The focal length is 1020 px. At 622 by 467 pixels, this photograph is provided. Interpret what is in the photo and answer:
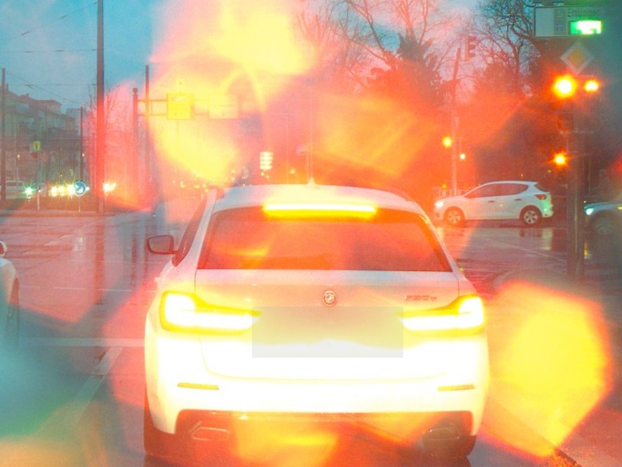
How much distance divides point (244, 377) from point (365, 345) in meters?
0.59

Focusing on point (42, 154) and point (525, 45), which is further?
point (42, 154)

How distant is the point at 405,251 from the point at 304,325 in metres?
0.59

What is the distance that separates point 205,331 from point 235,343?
15cm

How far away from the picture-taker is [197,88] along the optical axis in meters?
68.5

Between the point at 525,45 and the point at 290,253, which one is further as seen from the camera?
the point at 525,45

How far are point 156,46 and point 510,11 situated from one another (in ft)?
176

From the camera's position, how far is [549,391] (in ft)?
16.1

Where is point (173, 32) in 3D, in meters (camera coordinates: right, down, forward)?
(-9.26, -12.91, 67.77)

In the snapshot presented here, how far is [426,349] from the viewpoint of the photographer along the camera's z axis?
16.2ft

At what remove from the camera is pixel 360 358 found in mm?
4932

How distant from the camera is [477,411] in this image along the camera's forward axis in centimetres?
491

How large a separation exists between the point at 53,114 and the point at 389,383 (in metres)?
45.2

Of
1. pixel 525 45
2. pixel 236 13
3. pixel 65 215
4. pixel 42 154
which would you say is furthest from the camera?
pixel 236 13

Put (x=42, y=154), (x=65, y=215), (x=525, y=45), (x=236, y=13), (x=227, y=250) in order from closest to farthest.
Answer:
(x=227, y=250)
(x=525, y=45)
(x=65, y=215)
(x=42, y=154)
(x=236, y=13)

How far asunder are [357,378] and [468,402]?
0.54m

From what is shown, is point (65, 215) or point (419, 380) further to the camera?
point (65, 215)

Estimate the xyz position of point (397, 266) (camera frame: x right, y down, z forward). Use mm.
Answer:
(411, 152, 4924)

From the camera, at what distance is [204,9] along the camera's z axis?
67687 millimetres

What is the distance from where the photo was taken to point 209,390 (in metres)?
4.58

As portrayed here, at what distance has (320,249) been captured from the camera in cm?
493

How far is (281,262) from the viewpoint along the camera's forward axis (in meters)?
4.88

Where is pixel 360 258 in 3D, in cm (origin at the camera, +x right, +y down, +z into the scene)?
(23, 11, 494)
